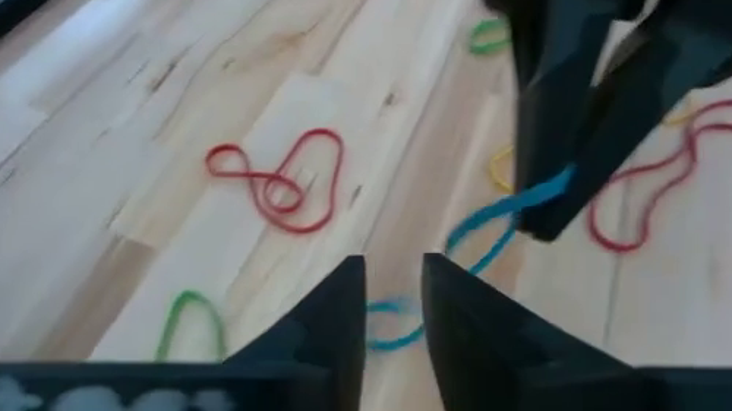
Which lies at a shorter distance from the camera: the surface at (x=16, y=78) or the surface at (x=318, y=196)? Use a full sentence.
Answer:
In this photo, of the surface at (x=16, y=78) and the surface at (x=318, y=196), the one closer to the camera is the surface at (x=318, y=196).
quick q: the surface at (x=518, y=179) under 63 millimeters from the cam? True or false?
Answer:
False.
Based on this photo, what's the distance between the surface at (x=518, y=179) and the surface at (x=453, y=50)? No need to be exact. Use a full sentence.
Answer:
The vector from the surface at (x=518, y=179) to the surface at (x=453, y=50) has a length of 240 millimeters.
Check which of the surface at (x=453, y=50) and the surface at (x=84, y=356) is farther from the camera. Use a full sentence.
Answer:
Between the surface at (x=453, y=50) and the surface at (x=84, y=356), the more distant from the lens is the surface at (x=453, y=50).
